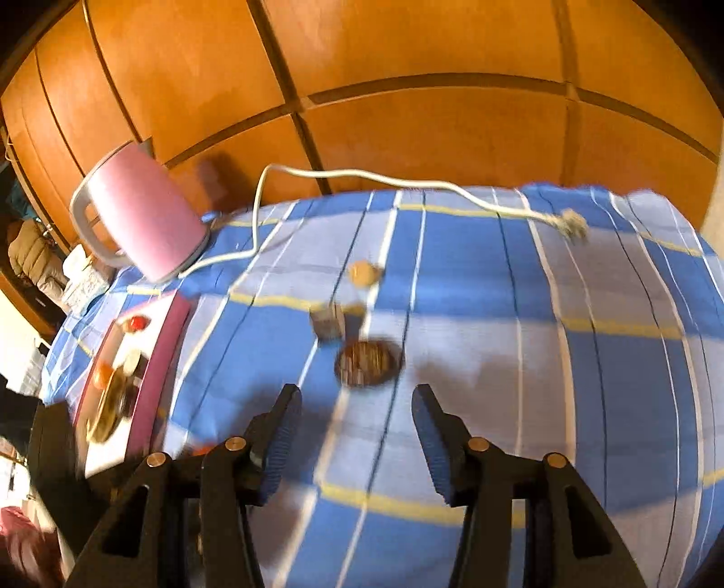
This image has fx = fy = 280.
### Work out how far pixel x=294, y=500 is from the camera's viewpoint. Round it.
Roughly 16 cm.

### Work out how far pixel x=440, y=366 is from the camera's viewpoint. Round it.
Roughly 20 cm.

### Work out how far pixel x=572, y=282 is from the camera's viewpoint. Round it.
Roughly 21 cm.

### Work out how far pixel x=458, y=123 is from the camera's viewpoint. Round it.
Roughly 28 cm.

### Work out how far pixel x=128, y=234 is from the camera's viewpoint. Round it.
Roughly 31 cm.

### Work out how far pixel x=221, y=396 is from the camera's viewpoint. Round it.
Roughly 23 cm.

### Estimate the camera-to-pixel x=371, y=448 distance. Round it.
The depth is 18 cm.

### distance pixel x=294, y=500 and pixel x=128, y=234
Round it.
I'd say 42 cm.

